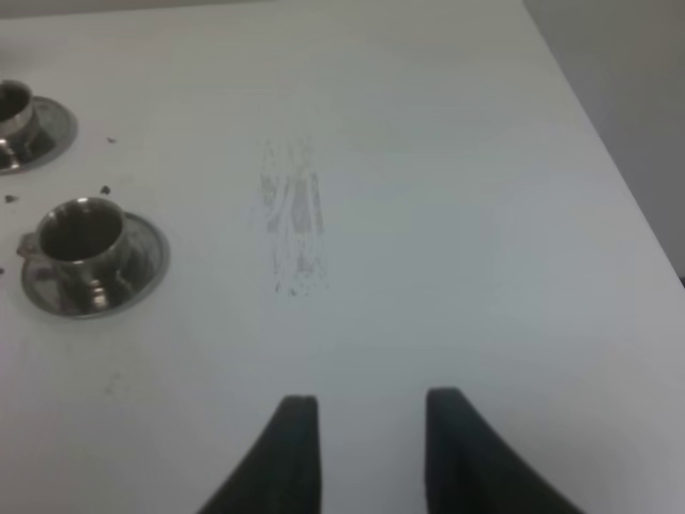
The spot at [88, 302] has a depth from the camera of 17.0 inches.
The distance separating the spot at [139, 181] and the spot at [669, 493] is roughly 16.8 inches.
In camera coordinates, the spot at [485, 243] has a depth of 19.1 inches.
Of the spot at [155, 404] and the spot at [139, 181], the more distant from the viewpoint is the spot at [139, 181].
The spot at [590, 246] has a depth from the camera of 19.1 inches.
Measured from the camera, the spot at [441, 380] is 16.2 inches away.
